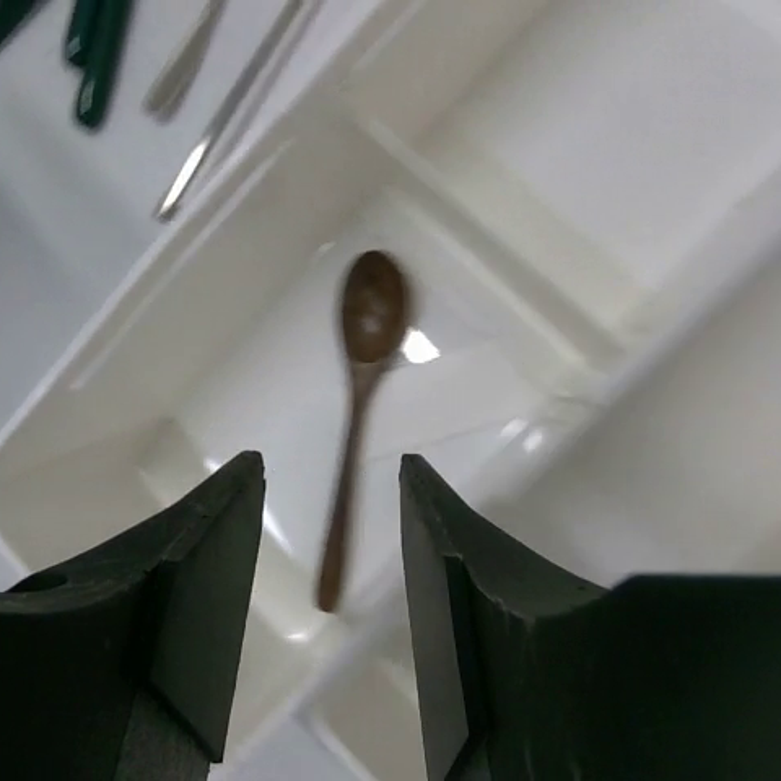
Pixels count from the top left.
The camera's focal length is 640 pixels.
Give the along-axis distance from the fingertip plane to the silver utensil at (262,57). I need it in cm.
23.4 centimeters

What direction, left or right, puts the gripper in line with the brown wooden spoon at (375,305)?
Right

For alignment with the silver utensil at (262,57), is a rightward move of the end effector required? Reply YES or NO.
NO

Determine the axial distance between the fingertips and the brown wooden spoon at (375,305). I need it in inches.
4.8 inches

